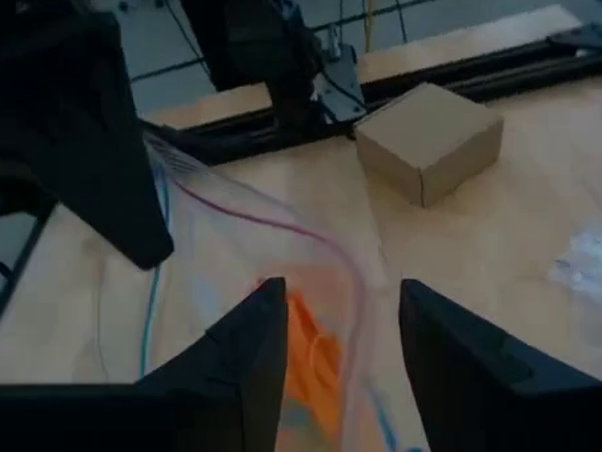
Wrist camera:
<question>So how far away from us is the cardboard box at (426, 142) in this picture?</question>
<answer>418 mm</answer>
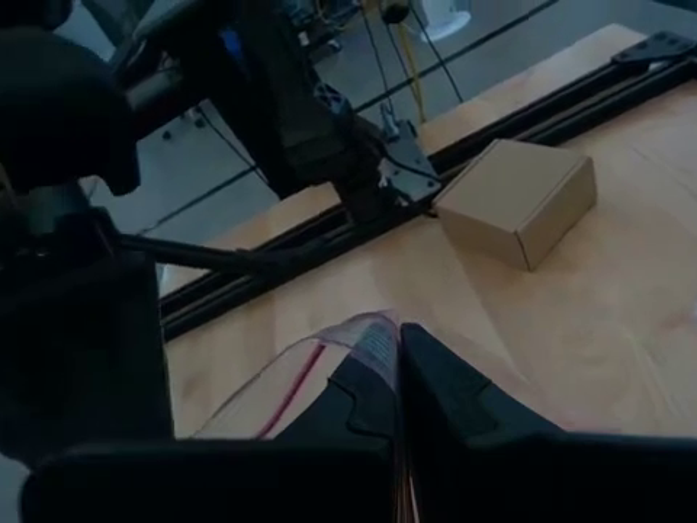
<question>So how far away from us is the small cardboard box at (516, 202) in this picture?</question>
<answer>418 mm</answer>
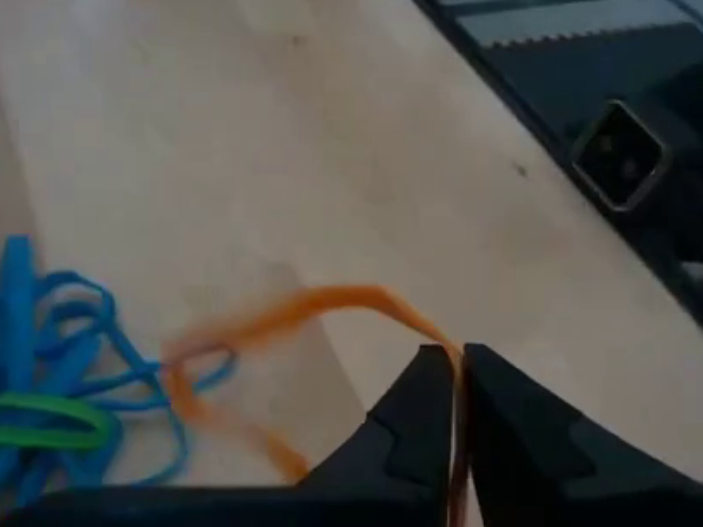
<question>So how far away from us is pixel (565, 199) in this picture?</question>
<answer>285 mm</answer>
